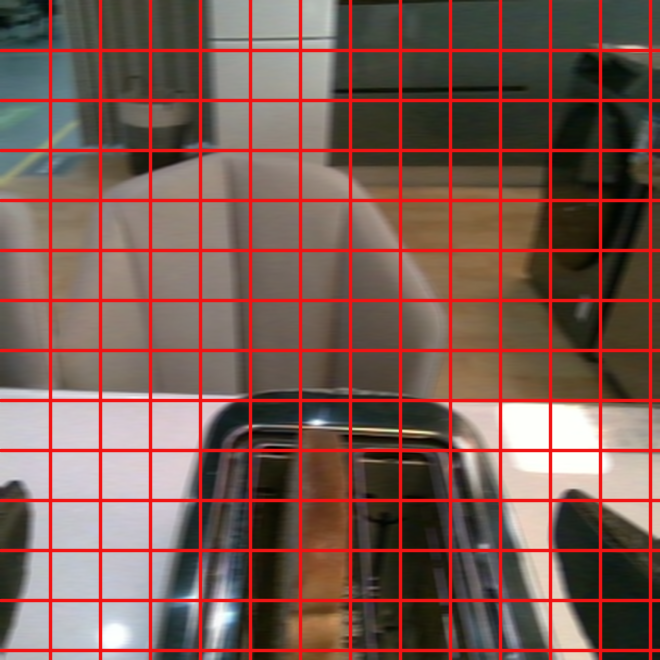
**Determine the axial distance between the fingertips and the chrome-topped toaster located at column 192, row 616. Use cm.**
9.1 centimetres in the pointing direction.

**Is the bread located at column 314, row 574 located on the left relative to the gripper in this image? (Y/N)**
N

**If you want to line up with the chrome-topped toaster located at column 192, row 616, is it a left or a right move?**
Hmm, left.

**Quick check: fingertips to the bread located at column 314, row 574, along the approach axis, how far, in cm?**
Something like 8.0 centimetres.

